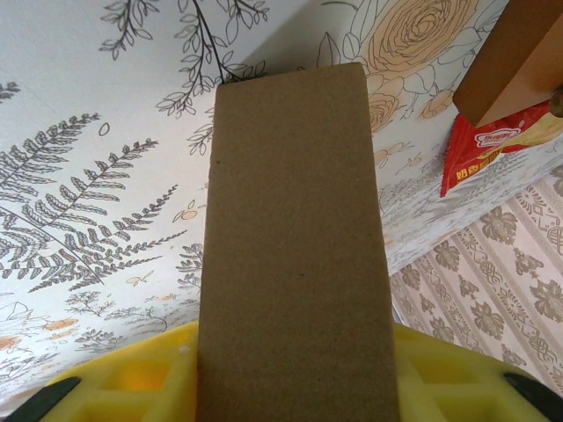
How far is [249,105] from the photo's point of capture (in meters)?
0.087

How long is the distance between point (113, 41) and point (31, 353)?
0.269 metres

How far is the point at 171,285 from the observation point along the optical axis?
0.237m

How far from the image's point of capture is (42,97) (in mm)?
79

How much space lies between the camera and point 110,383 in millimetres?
64

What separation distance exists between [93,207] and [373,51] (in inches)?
4.37

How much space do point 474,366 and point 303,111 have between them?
0.215 feet

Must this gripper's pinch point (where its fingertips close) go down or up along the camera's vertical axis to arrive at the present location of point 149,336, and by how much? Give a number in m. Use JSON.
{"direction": "down", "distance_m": 0.096}

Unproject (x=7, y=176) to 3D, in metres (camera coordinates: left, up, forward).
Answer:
(0.078, 0.010, 0.095)

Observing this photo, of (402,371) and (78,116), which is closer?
(402,371)

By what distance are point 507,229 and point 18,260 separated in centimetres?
60.9

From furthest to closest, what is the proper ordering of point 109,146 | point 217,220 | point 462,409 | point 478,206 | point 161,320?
1. point 478,206
2. point 161,320
3. point 109,146
4. point 217,220
5. point 462,409

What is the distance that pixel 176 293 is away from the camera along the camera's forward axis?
0.256 m

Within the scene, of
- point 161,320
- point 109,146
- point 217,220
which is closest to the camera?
point 217,220

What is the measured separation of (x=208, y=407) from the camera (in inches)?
2.72

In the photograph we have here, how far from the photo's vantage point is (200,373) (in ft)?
0.234

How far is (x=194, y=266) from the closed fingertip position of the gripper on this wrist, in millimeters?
141

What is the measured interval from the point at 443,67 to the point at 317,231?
0.331 feet

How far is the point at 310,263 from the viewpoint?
0.240ft

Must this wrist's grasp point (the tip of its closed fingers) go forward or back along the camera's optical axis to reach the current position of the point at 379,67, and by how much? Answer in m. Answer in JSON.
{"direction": "forward", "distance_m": 0.024}

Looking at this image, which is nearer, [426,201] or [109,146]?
[109,146]

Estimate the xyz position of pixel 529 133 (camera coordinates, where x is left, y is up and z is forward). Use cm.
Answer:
(-13.5, 4.3, 18.7)

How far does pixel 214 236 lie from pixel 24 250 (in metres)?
0.098

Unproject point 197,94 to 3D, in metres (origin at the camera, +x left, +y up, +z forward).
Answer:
(0.025, 0.033, 0.096)

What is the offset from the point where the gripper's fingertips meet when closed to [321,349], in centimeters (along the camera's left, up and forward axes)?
(-0.6, 0.7, -2.6)

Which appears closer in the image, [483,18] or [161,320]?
[483,18]

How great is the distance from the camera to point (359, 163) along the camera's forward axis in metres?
0.078
